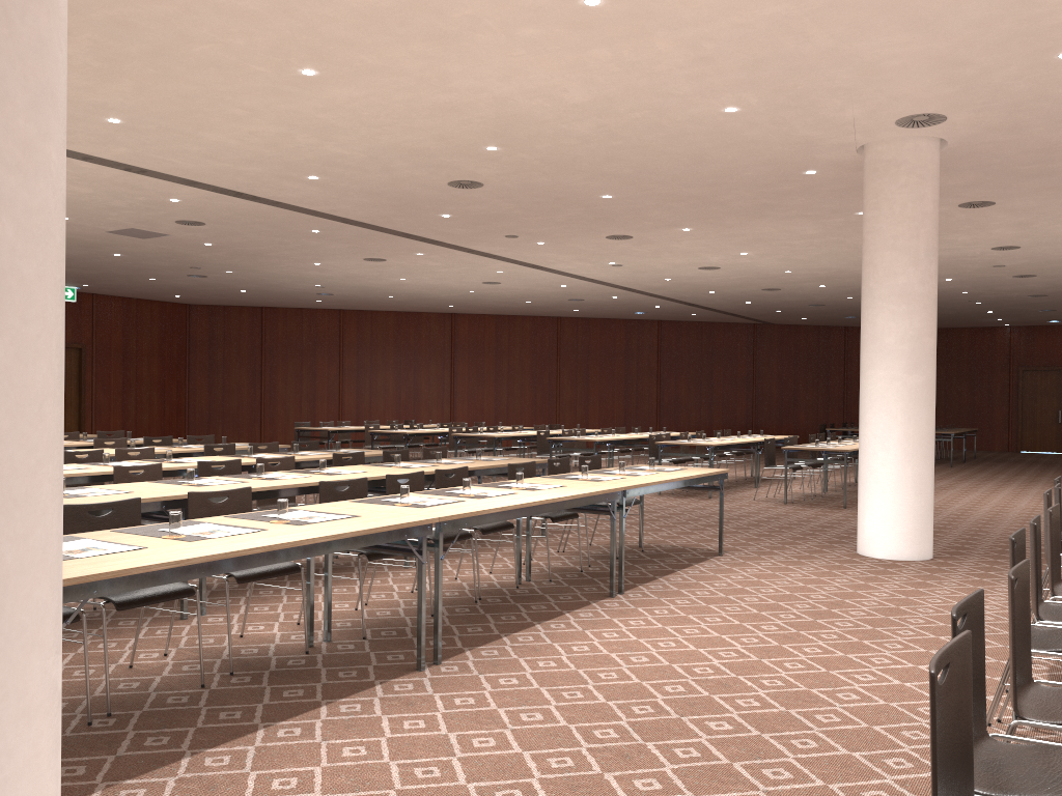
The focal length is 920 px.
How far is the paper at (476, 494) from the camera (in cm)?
634.7
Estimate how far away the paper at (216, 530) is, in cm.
439.6
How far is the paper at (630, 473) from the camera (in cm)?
822.6
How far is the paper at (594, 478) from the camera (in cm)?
767.4
